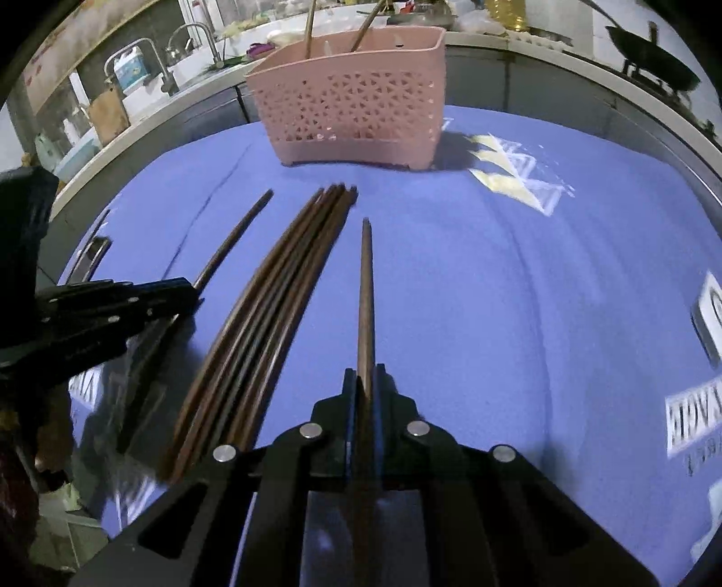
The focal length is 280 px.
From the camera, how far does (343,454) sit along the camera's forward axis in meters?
0.073

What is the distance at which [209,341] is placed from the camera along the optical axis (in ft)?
0.505

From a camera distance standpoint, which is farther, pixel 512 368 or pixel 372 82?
pixel 372 82

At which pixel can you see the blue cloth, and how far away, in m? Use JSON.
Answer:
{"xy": [541, 294], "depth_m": 0.135}

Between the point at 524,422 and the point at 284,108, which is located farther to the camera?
the point at 284,108

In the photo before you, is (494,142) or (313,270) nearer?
(313,270)

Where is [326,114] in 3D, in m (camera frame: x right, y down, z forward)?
(-0.030, -0.160, 0.186)

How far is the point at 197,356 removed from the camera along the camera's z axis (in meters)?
0.150

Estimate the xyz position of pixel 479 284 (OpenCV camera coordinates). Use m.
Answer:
(0.064, -0.014, 0.145)

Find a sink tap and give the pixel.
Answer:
[168,80]

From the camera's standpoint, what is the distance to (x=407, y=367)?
5.10 inches

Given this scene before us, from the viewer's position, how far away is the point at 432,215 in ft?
0.582

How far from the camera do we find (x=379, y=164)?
0.218m

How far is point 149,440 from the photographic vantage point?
0.415 ft

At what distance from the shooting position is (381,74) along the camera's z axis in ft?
0.466

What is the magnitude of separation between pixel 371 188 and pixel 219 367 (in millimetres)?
166

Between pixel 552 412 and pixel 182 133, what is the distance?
2.785ft

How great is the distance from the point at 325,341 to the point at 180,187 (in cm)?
31.1

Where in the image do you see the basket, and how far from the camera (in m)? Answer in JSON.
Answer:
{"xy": [352, 108], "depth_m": 0.173}

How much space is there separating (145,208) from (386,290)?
362 mm
